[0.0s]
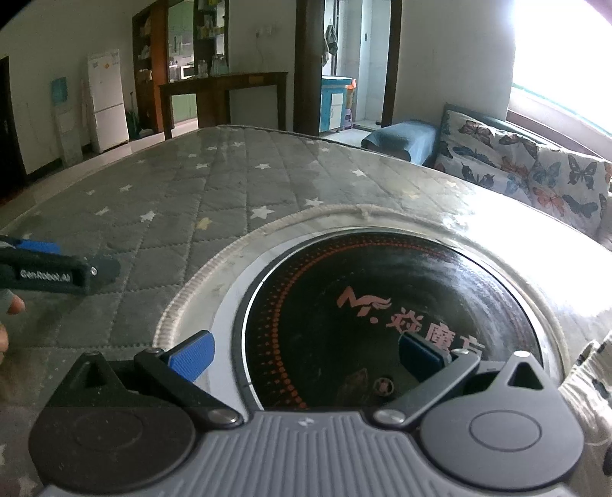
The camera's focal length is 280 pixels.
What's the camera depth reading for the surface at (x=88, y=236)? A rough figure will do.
0.26 meters.

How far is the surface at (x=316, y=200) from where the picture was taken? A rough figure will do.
0.32 meters.

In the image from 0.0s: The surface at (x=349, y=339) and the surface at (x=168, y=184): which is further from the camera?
The surface at (x=168, y=184).

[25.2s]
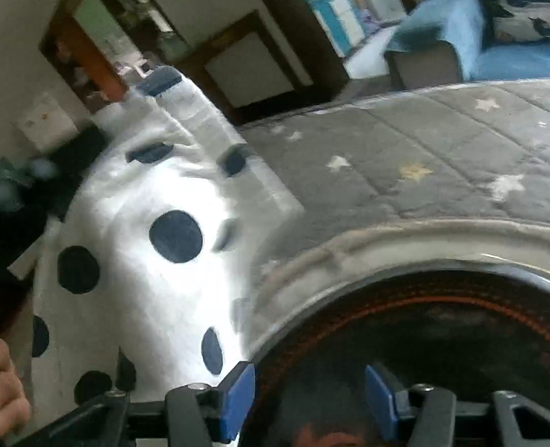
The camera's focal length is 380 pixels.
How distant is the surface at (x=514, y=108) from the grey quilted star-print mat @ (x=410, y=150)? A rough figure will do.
0.10 meters.

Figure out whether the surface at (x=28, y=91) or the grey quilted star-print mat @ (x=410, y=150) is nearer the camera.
The grey quilted star-print mat @ (x=410, y=150).

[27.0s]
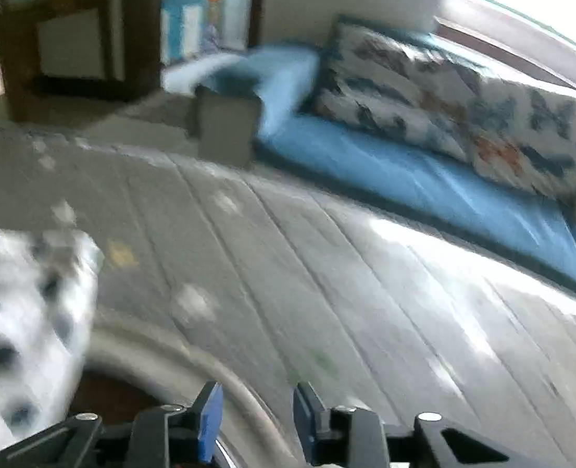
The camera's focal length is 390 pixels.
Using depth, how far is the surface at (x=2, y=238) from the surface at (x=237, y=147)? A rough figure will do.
0.92 meters.

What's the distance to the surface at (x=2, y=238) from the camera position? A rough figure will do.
0.24 meters.

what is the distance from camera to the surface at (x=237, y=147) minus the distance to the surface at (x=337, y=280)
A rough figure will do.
0.83 meters.

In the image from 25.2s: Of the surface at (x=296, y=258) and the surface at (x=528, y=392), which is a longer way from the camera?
The surface at (x=296, y=258).

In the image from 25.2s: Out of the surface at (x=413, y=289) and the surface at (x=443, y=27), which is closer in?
The surface at (x=413, y=289).

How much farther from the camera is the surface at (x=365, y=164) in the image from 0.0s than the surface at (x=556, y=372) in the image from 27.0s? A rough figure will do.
0.17 meters.

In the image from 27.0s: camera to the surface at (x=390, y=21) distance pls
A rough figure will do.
1.49 meters.

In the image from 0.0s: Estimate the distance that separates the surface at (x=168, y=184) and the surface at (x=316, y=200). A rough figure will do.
0.21 meters.

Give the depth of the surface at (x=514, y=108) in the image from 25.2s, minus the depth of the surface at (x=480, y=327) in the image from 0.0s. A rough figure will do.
0.09 meters.

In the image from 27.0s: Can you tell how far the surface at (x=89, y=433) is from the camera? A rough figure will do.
0.07 meters.

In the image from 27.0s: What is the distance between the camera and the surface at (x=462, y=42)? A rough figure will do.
1.56 meters.

